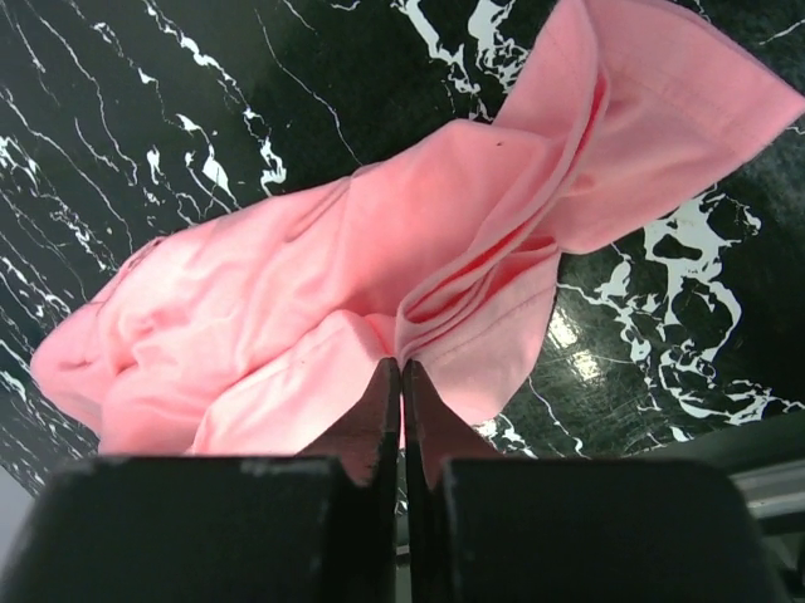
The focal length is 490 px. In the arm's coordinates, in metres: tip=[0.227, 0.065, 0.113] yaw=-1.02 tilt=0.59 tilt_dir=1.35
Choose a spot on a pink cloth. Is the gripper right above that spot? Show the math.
Pink cloth: pixel (247, 325)
Going straight down, the gripper lands at: (442, 323)
Offset right in the image ≈ -0.149 m
Offset up in the image ≈ -0.061 m
Image right, in the arm's axes = (cos(yaw), sin(yaw)) = (cos(-1.02), sin(-1.02)) = (0.523, -0.852)
Image up, in the arm's axes = (-sin(yaw), cos(yaw)) = (0.852, 0.523)
Move = offset right · image right + offset up · image up = -0.149 · (0.523, -0.852) + (-0.061) · (0.852, 0.523) = (-0.130, 0.095) m
New position = tip + move = (0.227, 0.065) + (-0.130, 0.095) = (0.097, 0.160) m
Distance to move = √((-0.130)² + 0.095²) = 0.161 m
Lined up (within 0.02 m)? 0.161 ≥ 0.02, so no
